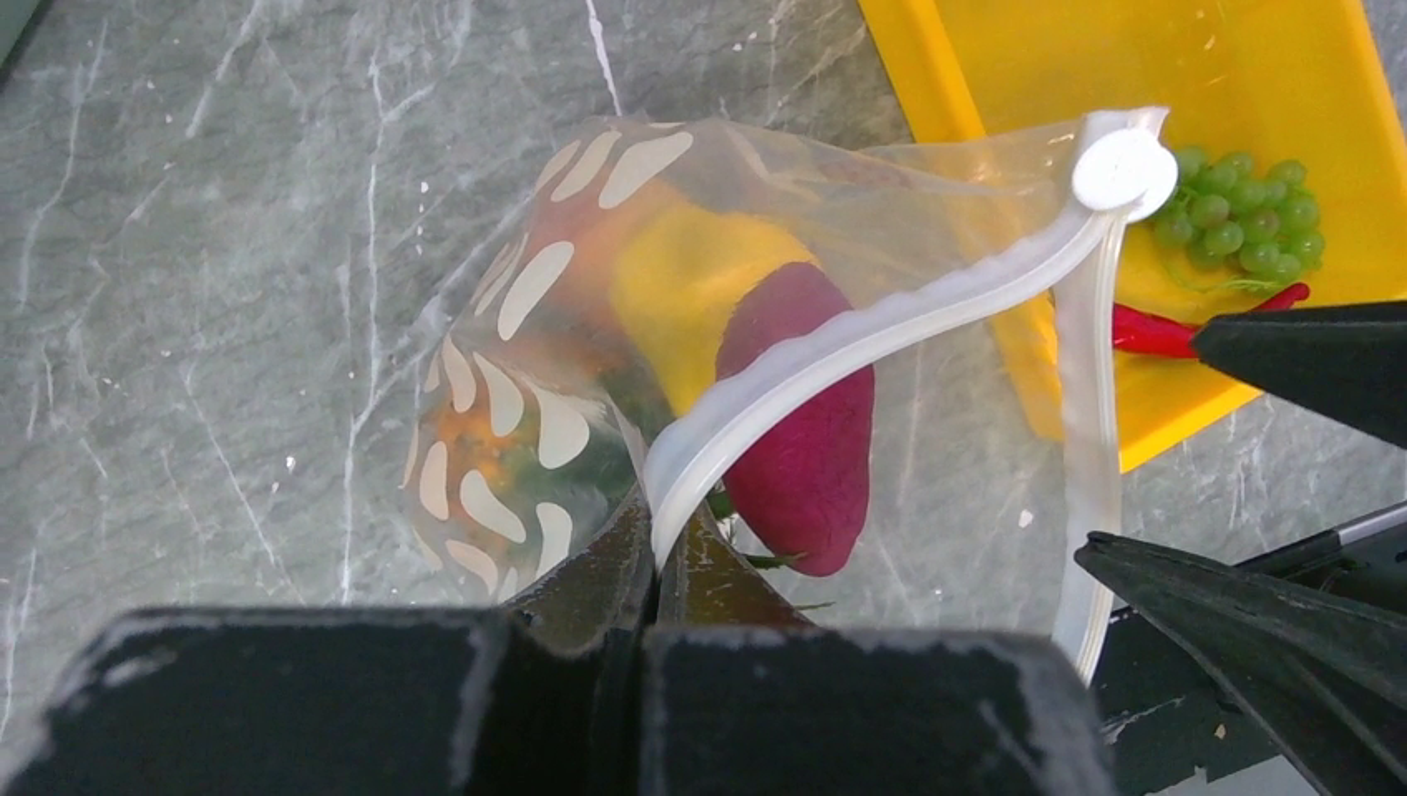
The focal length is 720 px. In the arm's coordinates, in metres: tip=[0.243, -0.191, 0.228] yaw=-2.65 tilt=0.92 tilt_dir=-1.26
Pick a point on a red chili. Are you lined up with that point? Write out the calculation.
Red chili: at (1150, 332)
Spot straight below the gripper: (588, 441)
Error right in the picture ~ 0.314 m
Error up in the picture ~ 0.063 m
Picture right, in the arm's axes = (cos(yaw), sin(yaw)) = (cos(-2.65), sin(-2.65)) = (-0.882, -0.472)
Picture up, in the arm's axes = (-sin(yaw), cos(yaw)) = (0.472, -0.882)
Move = error right * picture right + error up * picture up = 0.314 * (-0.882, -0.472) + 0.063 * (0.472, -0.882) = (-0.247, -0.204) m
Goal = tip + move = (0.243, -0.191) + (-0.247, -0.204) = (-0.004, -0.395) m
Length of the move = sqrt((-0.247)**2 + (-0.204)**2) = 0.320 m
Lined up (within 0.02 m)? 0.320 >= 0.02, so no
